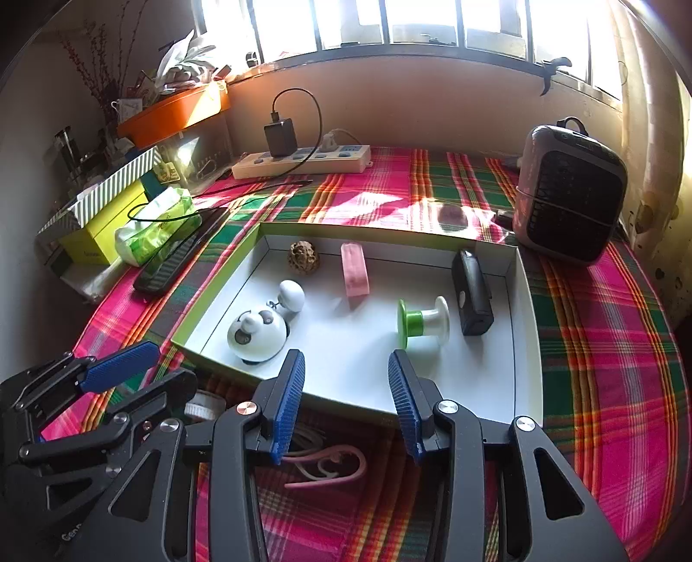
Input: To make the green-and-white spool's bounding box enclose the panda toy as well, do you extend it on the right or left side?
Output: left
Input: Which direction, as seen by the camera, would carry the green-and-white spool toward the walnut rather than away from it: left or right?
Output: left
